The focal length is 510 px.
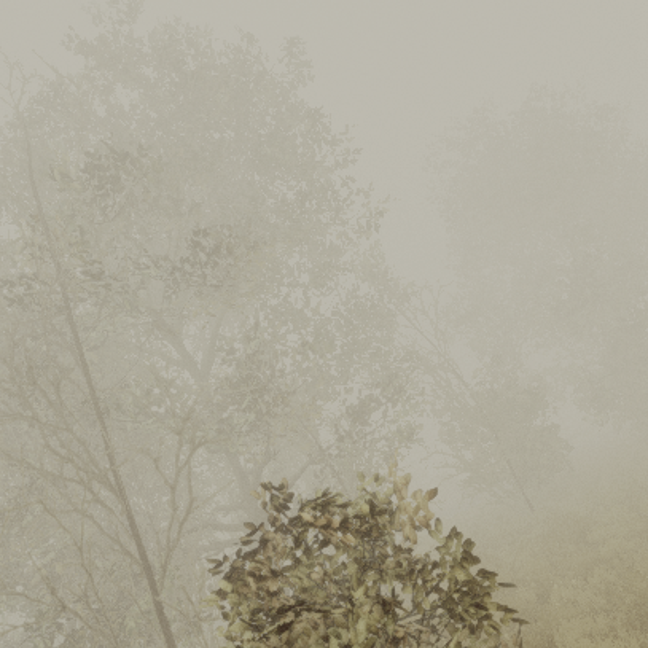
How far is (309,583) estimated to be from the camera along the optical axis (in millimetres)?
4855

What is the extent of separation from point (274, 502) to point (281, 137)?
11.9 metres

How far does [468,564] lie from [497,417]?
1722 centimetres

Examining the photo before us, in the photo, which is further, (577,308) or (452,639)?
(577,308)

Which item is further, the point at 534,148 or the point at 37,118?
the point at 534,148

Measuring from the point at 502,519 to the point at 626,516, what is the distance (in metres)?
7.01

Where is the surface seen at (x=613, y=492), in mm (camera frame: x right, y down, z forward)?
(7547, 4428, 12750)

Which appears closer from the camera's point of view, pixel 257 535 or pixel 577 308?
pixel 257 535

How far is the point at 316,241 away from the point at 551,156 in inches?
596

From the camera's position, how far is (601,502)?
13883mm

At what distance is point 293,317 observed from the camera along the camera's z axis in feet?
53.6

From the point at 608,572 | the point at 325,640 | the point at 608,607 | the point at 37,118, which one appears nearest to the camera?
the point at 325,640

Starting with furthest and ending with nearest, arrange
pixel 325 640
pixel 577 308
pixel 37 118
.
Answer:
1. pixel 577 308
2. pixel 37 118
3. pixel 325 640

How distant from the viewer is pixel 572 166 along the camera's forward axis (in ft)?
83.7

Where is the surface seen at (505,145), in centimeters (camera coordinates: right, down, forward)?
(911, -875, 2643)

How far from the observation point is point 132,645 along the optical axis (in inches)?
441

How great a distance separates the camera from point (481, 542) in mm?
15881

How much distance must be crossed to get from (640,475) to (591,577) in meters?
7.61

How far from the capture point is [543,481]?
19.4 metres

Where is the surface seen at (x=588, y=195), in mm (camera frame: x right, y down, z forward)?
(13927, -6620, 27450)

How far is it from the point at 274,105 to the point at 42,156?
672cm

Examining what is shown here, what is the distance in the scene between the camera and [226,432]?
12334 mm

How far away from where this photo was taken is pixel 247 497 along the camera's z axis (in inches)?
600
